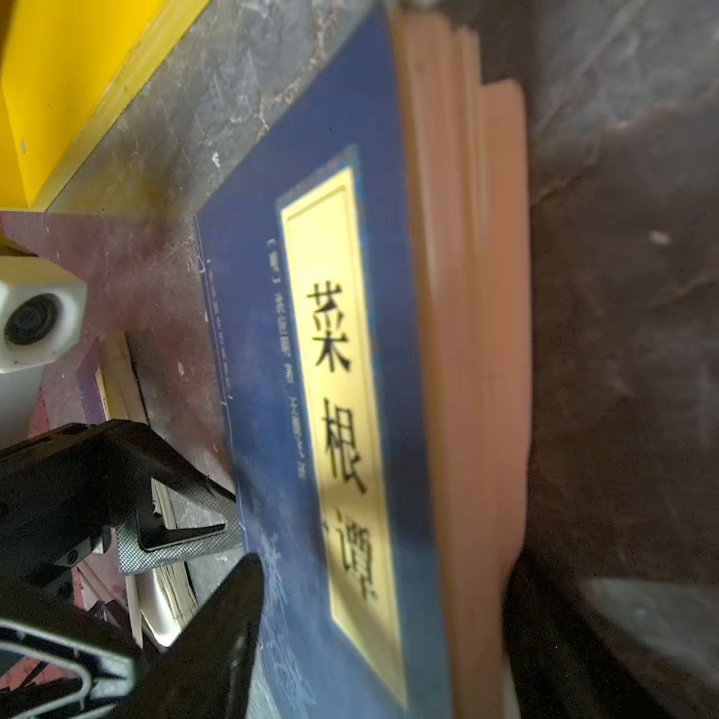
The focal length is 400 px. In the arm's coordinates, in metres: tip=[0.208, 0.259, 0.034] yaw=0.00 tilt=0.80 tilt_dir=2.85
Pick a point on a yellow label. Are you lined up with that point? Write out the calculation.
Yellow label: at (319, 218)
Where the gripper would land if lowered straight down: (431, 531)
Error right in the image: about -0.006 m
Error up in the image: about 0.076 m
Image right, in the arm's axes = (cos(yaw), sin(yaw)) = (cos(0.00), sin(0.00)) = (1.000, 0.000)
Image up, in the arm's axes = (-sin(yaw), cos(yaw)) = (0.000, 1.000)
Move = error right * image right + error up * image up = -0.006 * (1.000, 0.000) + 0.076 * (0.000, 1.000) = (-0.006, 0.076) m
Target = tip + move = (0.208, 0.259) + (-0.006, 0.076) = (0.202, 0.335) m
Length of the move = sqrt((-0.006)^2 + 0.076^2) = 0.076 m
Lined up (within 0.02 m)? 0.076 >= 0.02, so no
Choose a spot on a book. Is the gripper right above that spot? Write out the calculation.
Book: at (363, 228)
Where the gripper would land if lowered straight down: (431, 531)
Error right in the image: about 0.007 m (as if seen from straight overhead; perspective puts the point's pixel left of the landing spot)
Error up in the image: about 0.074 m
Image right, in the arm's axes = (cos(yaw), sin(yaw)) = (cos(0.00), sin(0.00)) = (1.000, 0.000)
Image up, in the arm's axes = (-sin(yaw), cos(yaw)) = (0.000, 1.000)
Move = error right * image right + error up * image up = 0.007 * (1.000, 0.000) + 0.074 * (0.000, 1.000) = (0.007, 0.074) m
Target = tip + move = (0.208, 0.259) + (0.007, 0.074) = (0.215, 0.333) m
Length of the move = sqrt(0.007^2 + 0.074^2) = 0.074 m
Lined up (within 0.02 m)? 0.074 >= 0.02, so no
